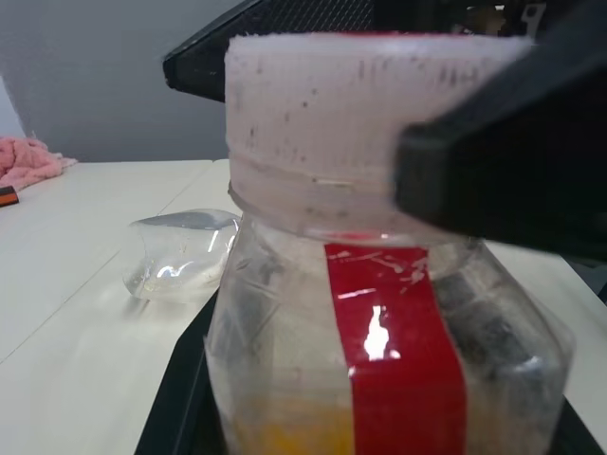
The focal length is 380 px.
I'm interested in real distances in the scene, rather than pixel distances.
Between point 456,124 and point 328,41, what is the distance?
0.074 feet

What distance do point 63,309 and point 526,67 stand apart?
0.340 metres

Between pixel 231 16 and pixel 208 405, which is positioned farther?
pixel 231 16

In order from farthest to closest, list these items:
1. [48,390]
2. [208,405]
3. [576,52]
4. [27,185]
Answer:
[27,185] → [48,390] → [208,405] → [576,52]

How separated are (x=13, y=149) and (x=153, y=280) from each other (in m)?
0.571

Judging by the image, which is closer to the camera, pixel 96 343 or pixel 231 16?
pixel 231 16

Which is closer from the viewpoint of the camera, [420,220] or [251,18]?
[420,220]

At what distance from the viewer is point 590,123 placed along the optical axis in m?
0.043

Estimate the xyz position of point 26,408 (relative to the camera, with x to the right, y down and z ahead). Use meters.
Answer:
(-0.160, 0.103, 0.216)

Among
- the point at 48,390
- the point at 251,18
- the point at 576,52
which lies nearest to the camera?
the point at 576,52

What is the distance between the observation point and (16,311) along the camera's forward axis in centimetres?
29.7

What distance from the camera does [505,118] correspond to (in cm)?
4.6

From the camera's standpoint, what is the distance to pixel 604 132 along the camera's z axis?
0.044 m

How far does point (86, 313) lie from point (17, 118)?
0.717 metres

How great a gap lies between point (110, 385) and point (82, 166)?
1.942 ft

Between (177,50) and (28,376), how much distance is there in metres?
0.244

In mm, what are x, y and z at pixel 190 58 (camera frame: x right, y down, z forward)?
(-28, -43, 93)

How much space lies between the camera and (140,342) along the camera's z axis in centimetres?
25.8

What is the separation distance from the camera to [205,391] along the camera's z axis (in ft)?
0.194

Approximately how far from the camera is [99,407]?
21.4 cm

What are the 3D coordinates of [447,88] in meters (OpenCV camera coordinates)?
(0.020, -0.020, 0.053)

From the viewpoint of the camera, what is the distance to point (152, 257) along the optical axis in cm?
27.2

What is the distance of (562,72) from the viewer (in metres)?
0.037
